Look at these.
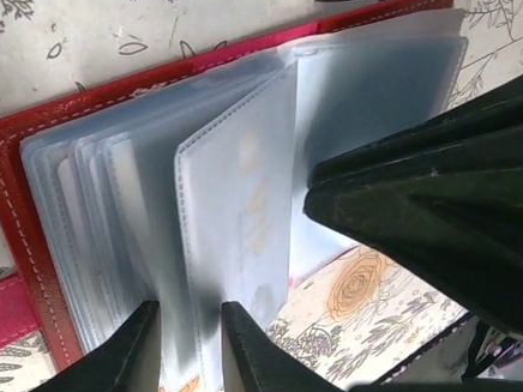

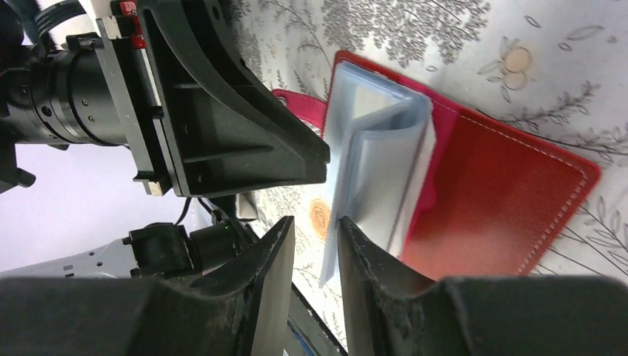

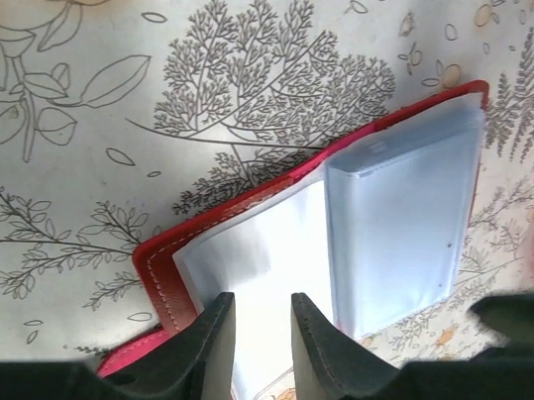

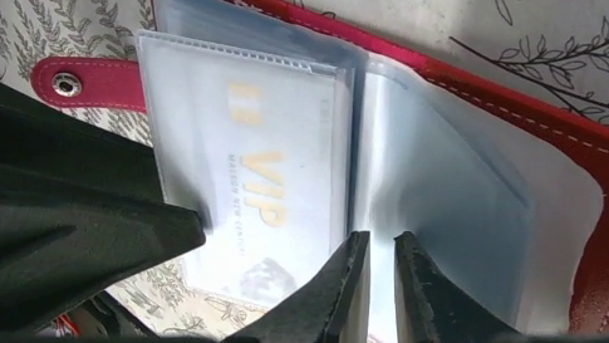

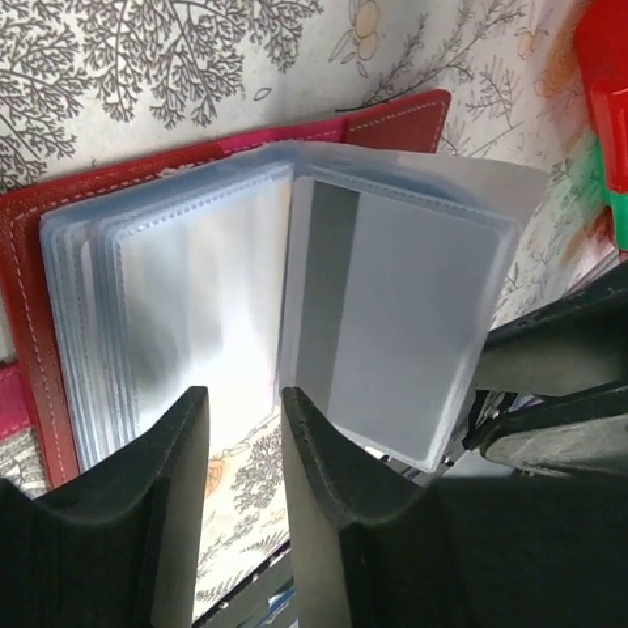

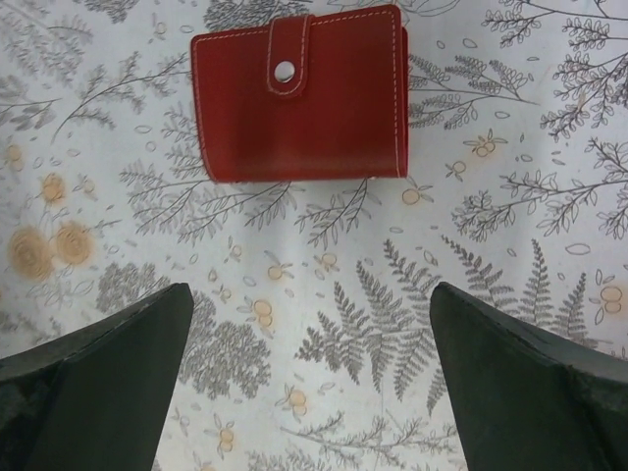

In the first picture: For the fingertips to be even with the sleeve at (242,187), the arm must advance 0.02 m.
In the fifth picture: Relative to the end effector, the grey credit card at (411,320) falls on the right.
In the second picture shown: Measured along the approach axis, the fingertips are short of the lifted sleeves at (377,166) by 0.02 m.
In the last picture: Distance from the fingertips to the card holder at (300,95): 0.10 m.
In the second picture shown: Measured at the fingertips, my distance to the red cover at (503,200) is 0.09 m.
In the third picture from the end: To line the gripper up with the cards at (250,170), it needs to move 0.04 m to the left.
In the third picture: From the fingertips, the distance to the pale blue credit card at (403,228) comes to 0.07 m.
